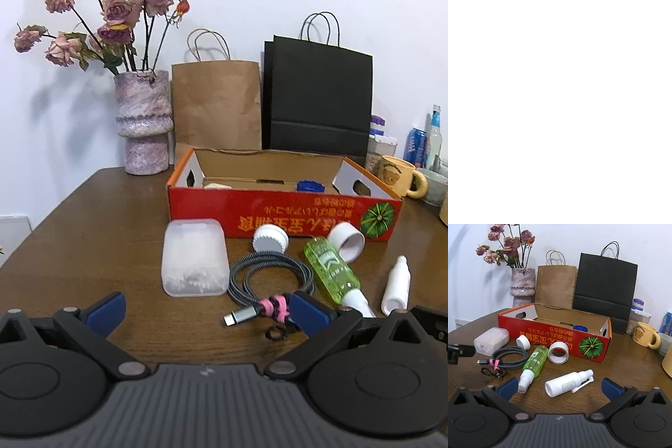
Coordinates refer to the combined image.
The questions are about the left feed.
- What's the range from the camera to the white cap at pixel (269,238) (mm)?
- Roughly 280 mm
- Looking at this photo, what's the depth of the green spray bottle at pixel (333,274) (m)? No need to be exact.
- Roughly 0.24 m
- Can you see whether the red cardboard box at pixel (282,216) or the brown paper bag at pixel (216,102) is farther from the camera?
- The brown paper bag
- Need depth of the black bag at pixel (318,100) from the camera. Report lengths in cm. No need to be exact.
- Roughly 50 cm
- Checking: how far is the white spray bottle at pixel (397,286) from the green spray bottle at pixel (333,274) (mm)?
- Roughly 73 mm
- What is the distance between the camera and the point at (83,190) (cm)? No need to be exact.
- Roughly 49 cm
